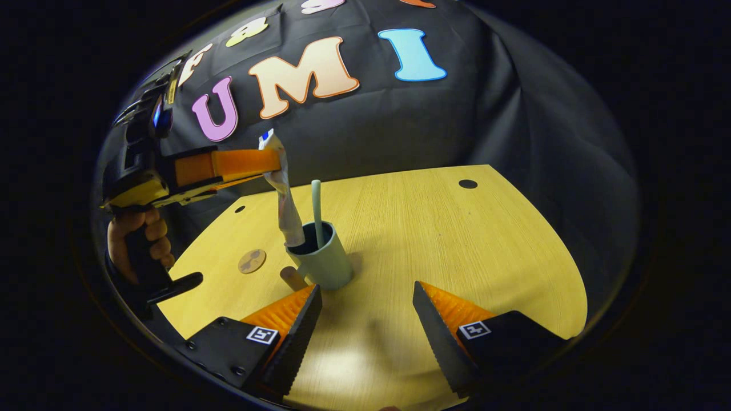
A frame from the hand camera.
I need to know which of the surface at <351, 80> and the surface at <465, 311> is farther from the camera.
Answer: The surface at <351, 80> is further away.
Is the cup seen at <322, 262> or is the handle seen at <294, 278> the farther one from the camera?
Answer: The cup, it's more distant.
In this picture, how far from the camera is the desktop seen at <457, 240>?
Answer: I'd say 11.8 inches.
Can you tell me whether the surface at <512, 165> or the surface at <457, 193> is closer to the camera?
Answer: The surface at <457, 193>, by the look of it.
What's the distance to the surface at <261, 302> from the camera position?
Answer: Around 9.9 inches.
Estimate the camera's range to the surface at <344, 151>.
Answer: About 23.2 inches.
